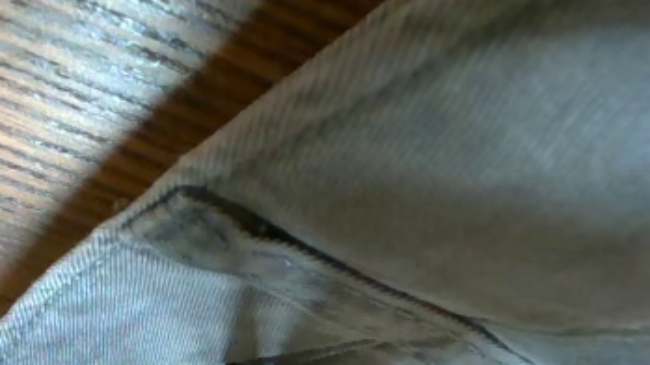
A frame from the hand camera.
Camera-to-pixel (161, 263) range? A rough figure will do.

I'd estimate 3 inches.

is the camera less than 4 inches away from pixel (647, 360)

yes

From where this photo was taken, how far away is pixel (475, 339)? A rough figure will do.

Roughly 3 inches from the viewpoint.

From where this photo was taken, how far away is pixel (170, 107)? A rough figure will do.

Depth: 2 inches.

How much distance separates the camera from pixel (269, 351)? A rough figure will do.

Estimated at 3 inches.

